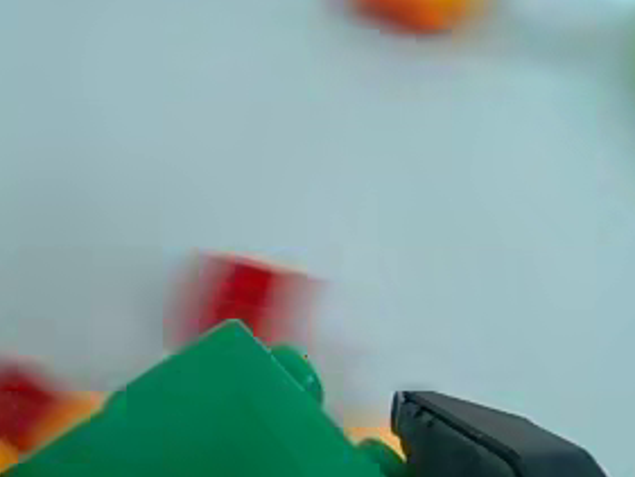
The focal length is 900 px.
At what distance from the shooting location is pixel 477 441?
8.6cm

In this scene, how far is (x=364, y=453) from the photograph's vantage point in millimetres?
101

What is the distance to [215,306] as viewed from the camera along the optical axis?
270 mm

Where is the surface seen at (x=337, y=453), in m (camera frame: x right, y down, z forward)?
(0.002, 0.024, 0.098)

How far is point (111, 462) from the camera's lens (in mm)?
95

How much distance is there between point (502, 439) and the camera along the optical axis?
84 mm

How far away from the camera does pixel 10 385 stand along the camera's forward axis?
0.751ft

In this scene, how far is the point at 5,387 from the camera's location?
227 mm

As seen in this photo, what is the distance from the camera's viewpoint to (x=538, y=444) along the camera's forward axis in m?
0.082

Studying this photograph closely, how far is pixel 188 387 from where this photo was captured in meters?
0.101

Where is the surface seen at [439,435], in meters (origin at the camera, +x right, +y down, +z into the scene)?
(0.012, 0.020, 0.093)
